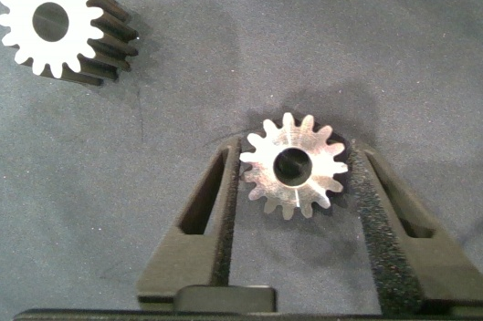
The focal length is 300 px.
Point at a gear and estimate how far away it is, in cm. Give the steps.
Pixel: (295, 167)
Edge pixels: (287, 113), (299, 208)
Span in the image = sqrt((299 - 287)**2 + (208 - 113)**2) = 96 px
Real span ~ 3.9 cm
Distance from the camera = focal length * real span / span in the image = 300 * 3.9 / 96 = 12.2 cm
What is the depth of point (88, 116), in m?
0.139
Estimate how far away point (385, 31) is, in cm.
13.0
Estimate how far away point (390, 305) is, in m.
0.081
